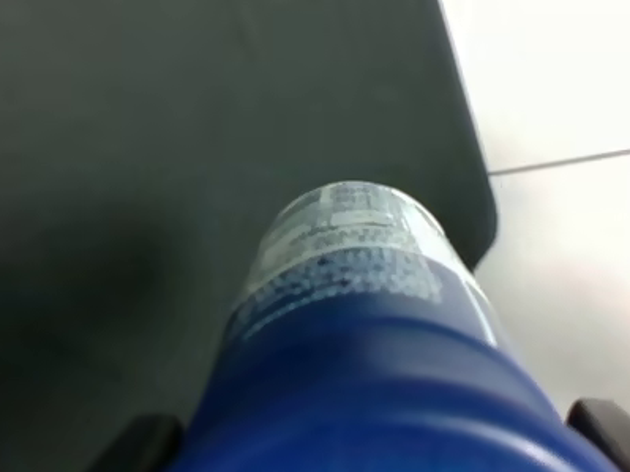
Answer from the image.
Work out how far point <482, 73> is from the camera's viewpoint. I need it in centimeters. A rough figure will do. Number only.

69

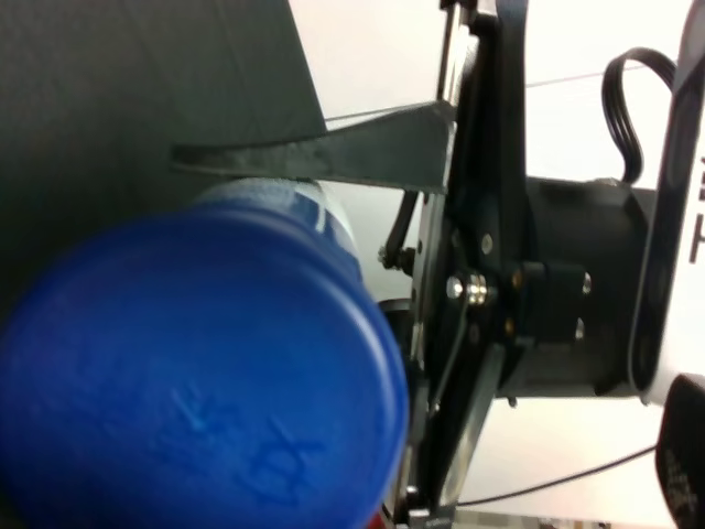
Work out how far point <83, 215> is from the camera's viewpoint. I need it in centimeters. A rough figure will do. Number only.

34

